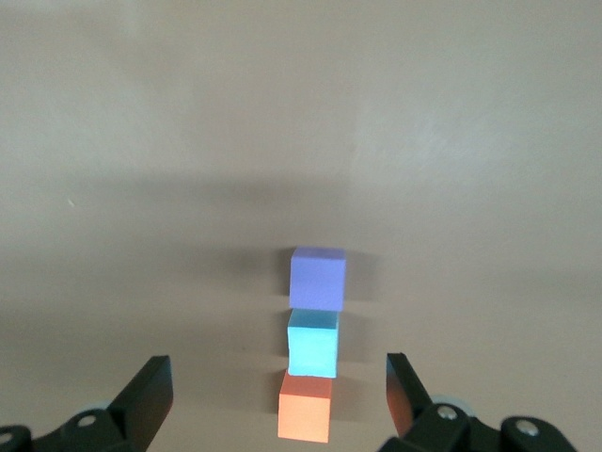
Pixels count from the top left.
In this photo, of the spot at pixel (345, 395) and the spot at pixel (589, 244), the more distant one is the spot at pixel (345, 395).
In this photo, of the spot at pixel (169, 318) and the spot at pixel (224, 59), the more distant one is the spot at pixel (169, 318).
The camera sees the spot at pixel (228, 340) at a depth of 502 millimeters.
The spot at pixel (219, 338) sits 502 millimeters from the camera.
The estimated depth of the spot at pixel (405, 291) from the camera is 462 millimeters.
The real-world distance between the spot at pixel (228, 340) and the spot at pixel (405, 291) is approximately 249 millimeters.
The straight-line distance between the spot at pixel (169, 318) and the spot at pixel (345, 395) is 265 millimeters.
